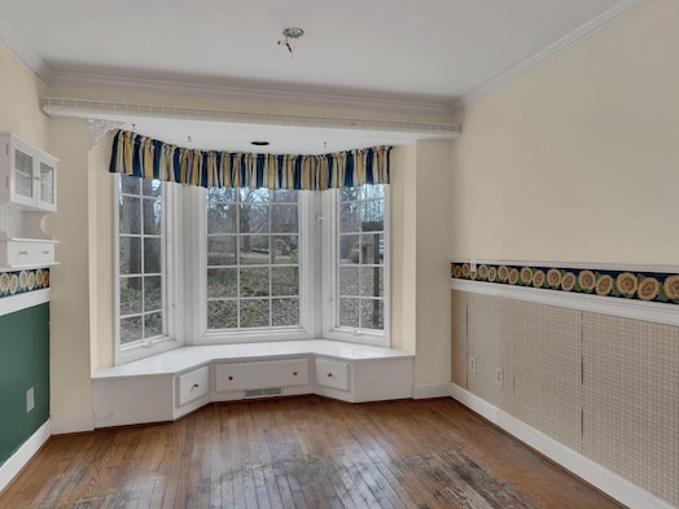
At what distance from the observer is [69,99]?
3148 mm

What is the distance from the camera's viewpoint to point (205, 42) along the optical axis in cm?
273

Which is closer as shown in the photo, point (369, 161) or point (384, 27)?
point (384, 27)

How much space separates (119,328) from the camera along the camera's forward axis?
12.2ft

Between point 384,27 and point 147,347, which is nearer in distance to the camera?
point 384,27

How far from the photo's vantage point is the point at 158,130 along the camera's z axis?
143 inches

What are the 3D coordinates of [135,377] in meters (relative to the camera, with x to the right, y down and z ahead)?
(-1.53, 0.92, 3.41)

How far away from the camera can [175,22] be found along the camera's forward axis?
2495 millimetres

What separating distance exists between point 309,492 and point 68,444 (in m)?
1.79

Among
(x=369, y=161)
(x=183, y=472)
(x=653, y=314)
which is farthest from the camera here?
(x=369, y=161)

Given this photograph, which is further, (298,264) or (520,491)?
(298,264)

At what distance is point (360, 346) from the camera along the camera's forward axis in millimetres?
4399

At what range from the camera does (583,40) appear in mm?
2631

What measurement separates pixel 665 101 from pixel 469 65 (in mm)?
1288

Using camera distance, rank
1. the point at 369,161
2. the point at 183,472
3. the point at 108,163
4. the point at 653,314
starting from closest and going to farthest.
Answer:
the point at 653,314, the point at 183,472, the point at 108,163, the point at 369,161

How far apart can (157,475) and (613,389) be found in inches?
104

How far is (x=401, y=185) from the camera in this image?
4261mm

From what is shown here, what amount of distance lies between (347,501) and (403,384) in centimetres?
169

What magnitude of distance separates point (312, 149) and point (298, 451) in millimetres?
2691

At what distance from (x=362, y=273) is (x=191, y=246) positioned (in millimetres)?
1694

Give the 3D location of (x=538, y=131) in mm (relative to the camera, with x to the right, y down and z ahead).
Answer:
(1296, -802, 3002)

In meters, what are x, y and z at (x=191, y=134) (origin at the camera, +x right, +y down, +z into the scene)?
(-1.23, -1.00, 3.76)

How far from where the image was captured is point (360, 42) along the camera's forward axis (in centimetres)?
275
